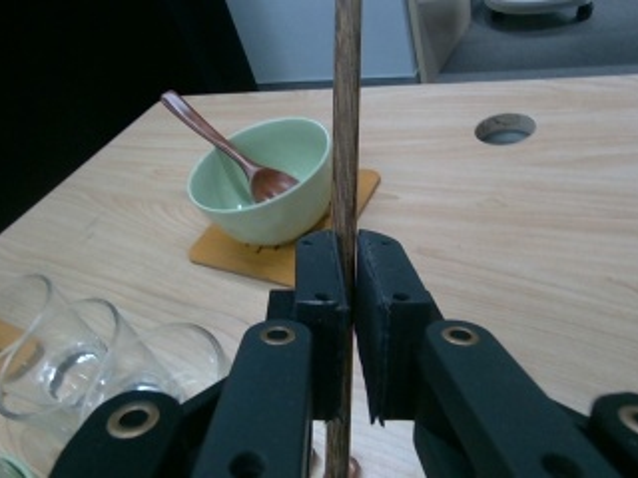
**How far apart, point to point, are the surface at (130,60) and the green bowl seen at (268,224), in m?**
about 1.534 m

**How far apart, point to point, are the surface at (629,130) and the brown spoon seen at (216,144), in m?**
about 0.334 m

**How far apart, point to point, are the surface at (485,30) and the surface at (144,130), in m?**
about 1.707 m

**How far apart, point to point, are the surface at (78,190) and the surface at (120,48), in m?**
about 1.185 m

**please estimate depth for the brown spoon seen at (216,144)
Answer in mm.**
about 375 mm

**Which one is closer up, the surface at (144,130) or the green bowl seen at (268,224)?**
the green bowl seen at (268,224)

